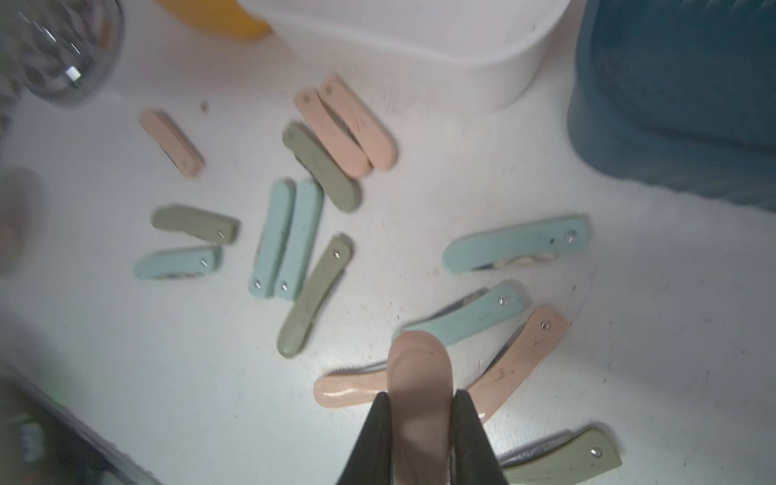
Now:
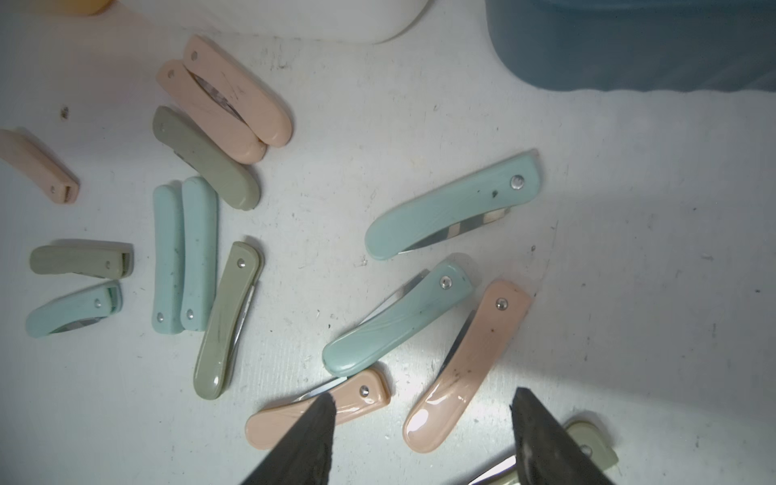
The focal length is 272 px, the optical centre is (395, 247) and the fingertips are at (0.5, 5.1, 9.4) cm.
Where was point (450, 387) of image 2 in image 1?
[495, 382]
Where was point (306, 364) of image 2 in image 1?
[372, 344]
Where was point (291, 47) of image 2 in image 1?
[405, 98]
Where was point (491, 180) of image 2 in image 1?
[551, 230]
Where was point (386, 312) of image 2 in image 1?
[451, 314]
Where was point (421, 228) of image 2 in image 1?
[490, 255]
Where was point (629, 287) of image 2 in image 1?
[646, 330]
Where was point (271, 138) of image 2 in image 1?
[380, 162]
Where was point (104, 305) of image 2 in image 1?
[209, 264]
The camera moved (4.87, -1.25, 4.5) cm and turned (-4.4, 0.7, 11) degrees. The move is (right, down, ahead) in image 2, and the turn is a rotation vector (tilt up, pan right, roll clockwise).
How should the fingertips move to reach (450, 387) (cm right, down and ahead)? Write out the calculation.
Match in image 1: (495, 382)
Lens distortion: small
Without the rotation = (495, 382) rotated by (4.4, -0.7, -11) degrees = (509, 336)
Parallax in x = 509 - 450 = 59 px
Pixels from centre = 509 - 395 = 114 px
Depth = (focal length * move right - pixels from centre * move ahead) / parallax = (272 * 4.87 - 114 * 4.5) / 59 = (1324.64 - 513) / 59 = 811.64 / 59 = 13.8 cm
Right of the camera ≈ 2.7 cm
Down from the camera ≈ 6.5 cm
Offset = (right, down, depth) - fingertips = (2.7, 6.5, 13.8) - (0.5, 5.1, 9.4) = (2.2, 1.4, 4.4) cm
Between the fingers? no
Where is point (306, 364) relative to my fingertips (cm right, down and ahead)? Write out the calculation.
Match in image 1: (372, 344)
Lens distortion: small
Without the rotation = (372, 344) rotated by (4.4, -0.7, -11) degrees = (386, 324)
Parallax in x = 386 - 306 = 80 px
Pixels from centre = 386 - 395 = -9 px
Depth = (focal length * move right - pixels from centre * move ahead) / parallax = (272 * 4.87 - (-9) * 4.5) / 80 = (1324.64 - (-40.5)) / 80 = 1365.14 / 80 = 17.1 cm
Right of the camera ≈ -5.6 cm
Down from the camera ≈ 6.8 cm
Offset = (right, down, depth) - fingertips = (-5.6, 6.8, 17.1) - (0.5, 5.1, 9.4) = (-6.1, 1.7, 7.7) cm
Between the fingers? no
